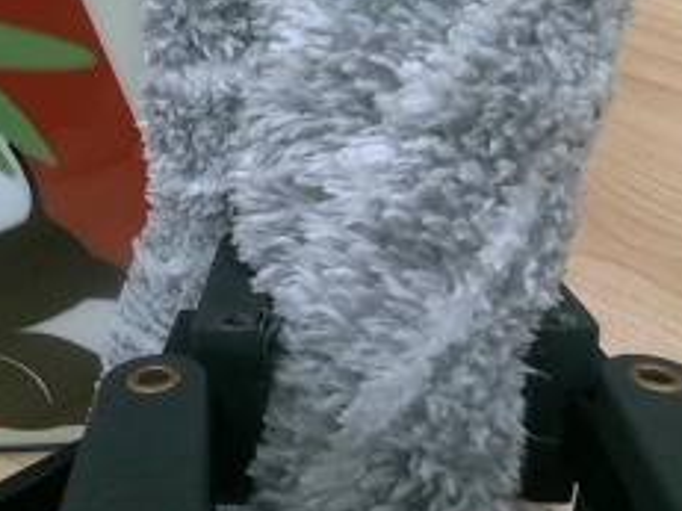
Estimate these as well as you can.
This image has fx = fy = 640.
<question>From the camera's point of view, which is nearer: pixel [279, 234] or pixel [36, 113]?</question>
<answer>pixel [279, 234]</answer>
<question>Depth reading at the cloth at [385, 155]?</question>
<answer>73 millimeters</answer>
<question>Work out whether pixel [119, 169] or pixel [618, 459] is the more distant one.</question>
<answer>pixel [119, 169]</answer>
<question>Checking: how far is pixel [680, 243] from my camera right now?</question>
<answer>186 millimeters</answer>
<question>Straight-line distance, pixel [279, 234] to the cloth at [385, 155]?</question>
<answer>16 millimeters</answer>
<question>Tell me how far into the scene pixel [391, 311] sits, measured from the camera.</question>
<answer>74 millimeters</answer>
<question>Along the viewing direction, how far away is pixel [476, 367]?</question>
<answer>73 millimeters</answer>
